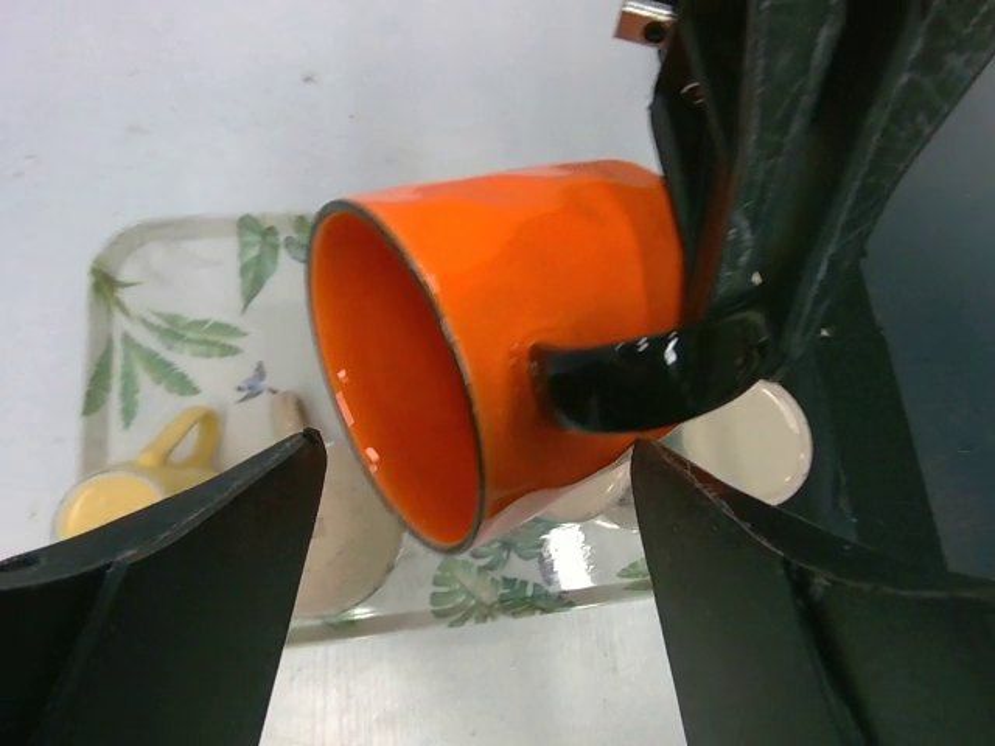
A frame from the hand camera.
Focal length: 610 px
Q1. How far left or right of the fingertips is the orange mug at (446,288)?
A1. About 0.3 cm to the left.

Q2. Give the distance from the end effector fingertips to the curved handle at (641,384).
A2. 6.5 cm away.

Q3. Depth estimate for the orange mug, please.
A3. It's 10.8 cm away.

